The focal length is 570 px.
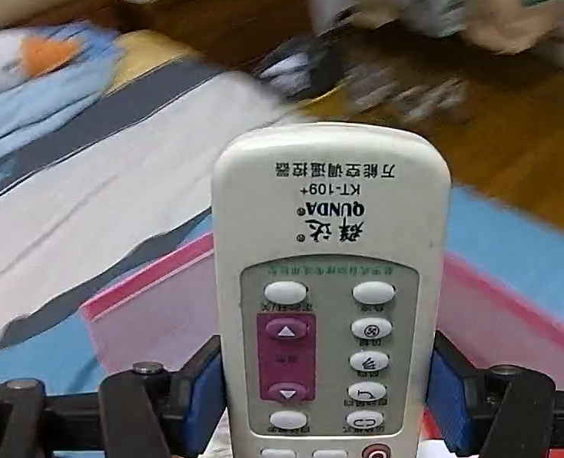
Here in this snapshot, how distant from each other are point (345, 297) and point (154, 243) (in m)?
0.507

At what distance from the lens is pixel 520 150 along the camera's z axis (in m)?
1.314

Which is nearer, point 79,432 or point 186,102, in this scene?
point 79,432

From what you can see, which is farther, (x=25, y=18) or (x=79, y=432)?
(x=25, y=18)

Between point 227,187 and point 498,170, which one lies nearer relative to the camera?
point 227,187

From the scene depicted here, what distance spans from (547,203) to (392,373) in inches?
46.83

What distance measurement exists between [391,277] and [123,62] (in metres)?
1.010

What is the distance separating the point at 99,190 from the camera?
68.9cm

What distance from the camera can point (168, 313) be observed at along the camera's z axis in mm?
427

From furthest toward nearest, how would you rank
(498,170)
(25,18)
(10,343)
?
(498,170), (25,18), (10,343)

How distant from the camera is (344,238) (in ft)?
0.340

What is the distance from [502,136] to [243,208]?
4.626 ft

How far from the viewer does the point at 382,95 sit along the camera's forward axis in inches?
60.16

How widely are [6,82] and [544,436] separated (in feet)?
3.151

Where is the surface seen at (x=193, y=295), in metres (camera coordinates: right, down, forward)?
(-0.068, 0.051, 0.434)

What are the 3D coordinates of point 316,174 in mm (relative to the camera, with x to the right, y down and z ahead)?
(6, -10, 100)

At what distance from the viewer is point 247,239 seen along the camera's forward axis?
4.12 inches

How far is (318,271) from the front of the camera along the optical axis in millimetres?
106

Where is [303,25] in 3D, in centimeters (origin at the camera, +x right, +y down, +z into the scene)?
(4.8, -48.7, 130.9)

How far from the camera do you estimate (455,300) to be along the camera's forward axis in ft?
1.121

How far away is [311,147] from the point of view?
0.098 m

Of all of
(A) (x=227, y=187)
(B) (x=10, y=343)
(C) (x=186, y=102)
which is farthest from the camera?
(C) (x=186, y=102)

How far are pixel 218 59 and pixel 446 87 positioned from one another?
2.077ft
